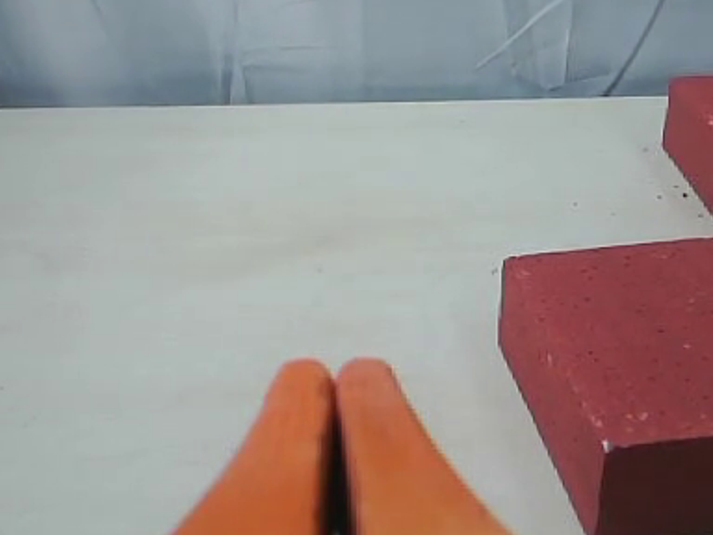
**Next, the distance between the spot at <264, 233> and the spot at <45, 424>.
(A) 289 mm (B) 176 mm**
B

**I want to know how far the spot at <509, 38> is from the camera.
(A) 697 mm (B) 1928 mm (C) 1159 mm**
A

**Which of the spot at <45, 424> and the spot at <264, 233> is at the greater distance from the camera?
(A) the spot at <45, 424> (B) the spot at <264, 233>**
B

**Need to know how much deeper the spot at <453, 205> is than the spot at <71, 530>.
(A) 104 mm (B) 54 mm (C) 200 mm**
C

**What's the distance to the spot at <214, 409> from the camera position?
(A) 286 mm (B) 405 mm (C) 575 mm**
B

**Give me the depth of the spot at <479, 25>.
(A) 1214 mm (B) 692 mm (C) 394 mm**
B

